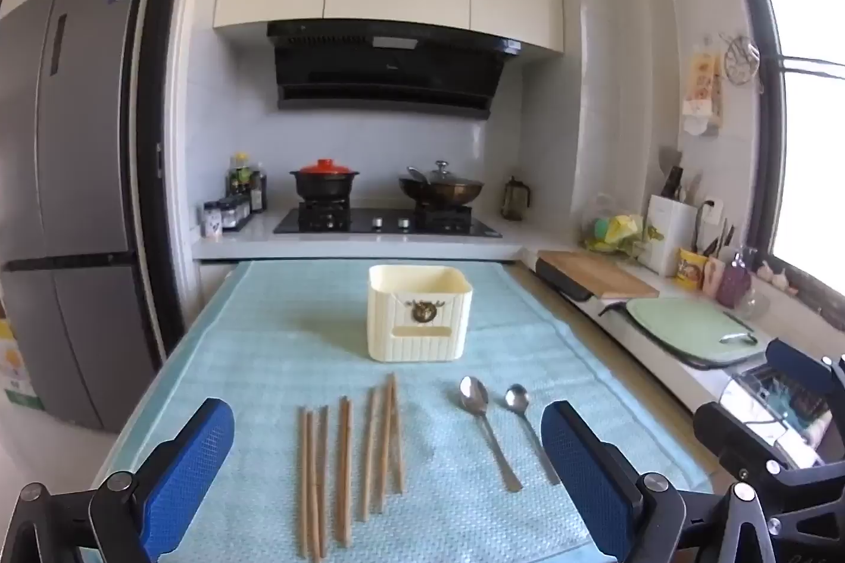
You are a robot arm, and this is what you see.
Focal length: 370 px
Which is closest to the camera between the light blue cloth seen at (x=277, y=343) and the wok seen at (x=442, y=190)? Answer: light blue cloth
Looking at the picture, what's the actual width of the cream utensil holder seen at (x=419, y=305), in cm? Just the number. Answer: 15.9
